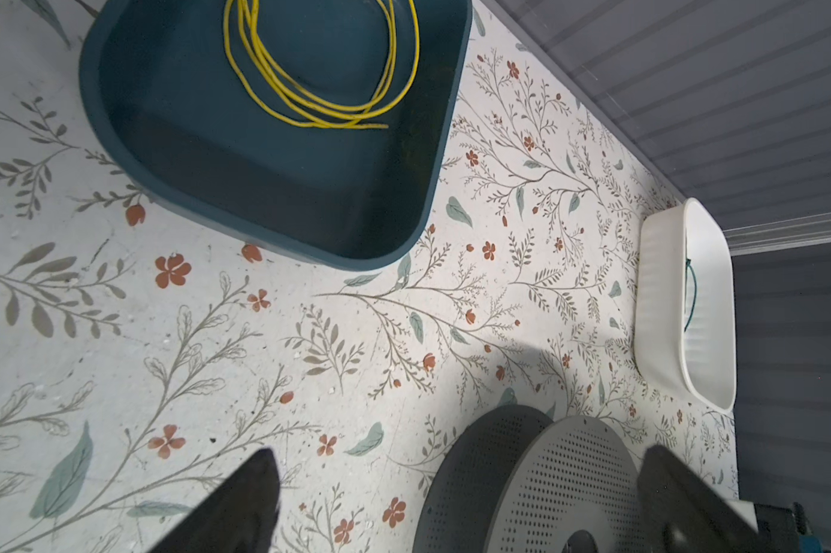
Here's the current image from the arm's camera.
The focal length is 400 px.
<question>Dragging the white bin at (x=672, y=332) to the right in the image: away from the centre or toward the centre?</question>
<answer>away from the centre</answer>
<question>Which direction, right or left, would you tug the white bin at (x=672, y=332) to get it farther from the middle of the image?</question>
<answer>right</answer>
